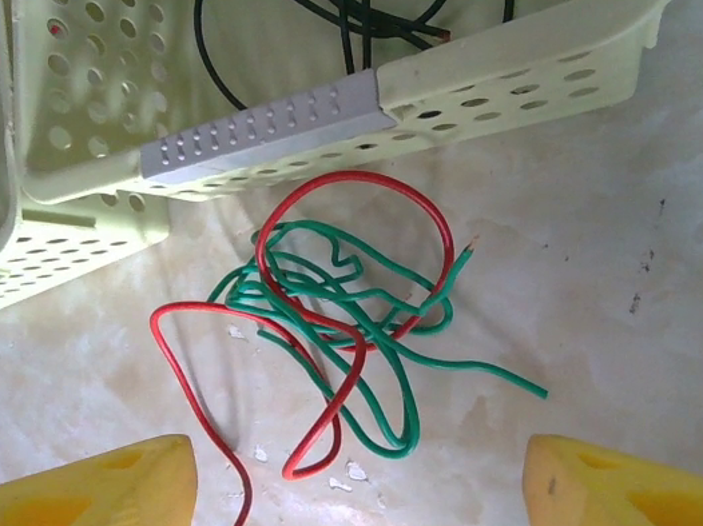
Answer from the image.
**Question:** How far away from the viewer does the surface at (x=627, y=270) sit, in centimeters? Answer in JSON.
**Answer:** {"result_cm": 16.8}

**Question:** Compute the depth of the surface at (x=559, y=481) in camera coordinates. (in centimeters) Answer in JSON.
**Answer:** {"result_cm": 8.0}

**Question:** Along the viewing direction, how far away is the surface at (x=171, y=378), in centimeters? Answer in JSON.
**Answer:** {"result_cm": 25.9}

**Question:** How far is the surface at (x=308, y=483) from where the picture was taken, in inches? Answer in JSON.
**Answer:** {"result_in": 8.6}

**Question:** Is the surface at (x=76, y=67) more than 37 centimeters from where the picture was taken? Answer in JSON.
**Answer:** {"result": false}

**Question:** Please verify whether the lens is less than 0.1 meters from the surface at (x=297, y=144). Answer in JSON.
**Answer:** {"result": false}

